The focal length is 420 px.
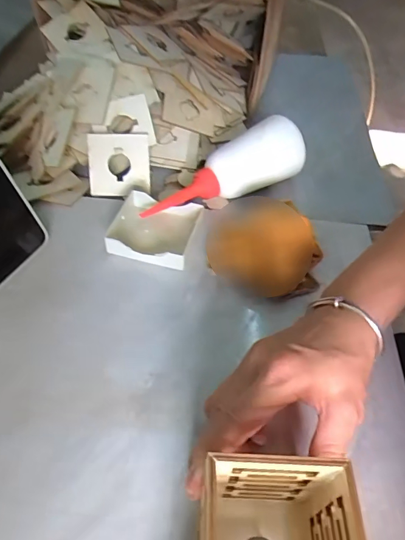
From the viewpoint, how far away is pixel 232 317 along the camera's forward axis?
34.4 cm

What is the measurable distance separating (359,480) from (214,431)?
110 millimetres

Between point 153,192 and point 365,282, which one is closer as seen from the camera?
point 365,282

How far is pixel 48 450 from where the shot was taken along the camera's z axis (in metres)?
0.268

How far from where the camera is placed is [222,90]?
0.500 metres

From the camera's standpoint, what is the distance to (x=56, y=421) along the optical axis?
280 mm

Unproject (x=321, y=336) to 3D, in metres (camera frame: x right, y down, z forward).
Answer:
(0.072, 0.040, 0.254)

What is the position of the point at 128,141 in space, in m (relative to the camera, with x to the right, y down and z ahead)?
(-0.078, -0.135, 0.439)

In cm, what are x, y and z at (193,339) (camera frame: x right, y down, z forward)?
(-0.7, 5.4, 32.8)

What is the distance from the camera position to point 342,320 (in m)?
0.263

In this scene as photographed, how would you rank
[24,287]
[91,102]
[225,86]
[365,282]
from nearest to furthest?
[365,282], [24,287], [91,102], [225,86]

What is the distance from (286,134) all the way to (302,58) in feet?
1.139

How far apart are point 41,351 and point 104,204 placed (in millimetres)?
175

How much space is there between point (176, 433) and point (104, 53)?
0.412 m

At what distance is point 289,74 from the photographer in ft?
2.099

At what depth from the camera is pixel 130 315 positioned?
0.343 m

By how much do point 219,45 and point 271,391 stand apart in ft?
1.434

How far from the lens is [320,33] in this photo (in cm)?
87.9

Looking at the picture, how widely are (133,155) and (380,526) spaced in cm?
37.7

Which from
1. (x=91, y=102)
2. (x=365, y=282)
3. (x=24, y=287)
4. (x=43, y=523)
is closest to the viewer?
(x=43, y=523)

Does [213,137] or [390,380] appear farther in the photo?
[213,137]

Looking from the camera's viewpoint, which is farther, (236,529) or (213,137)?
(213,137)

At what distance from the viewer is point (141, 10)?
49.6 cm
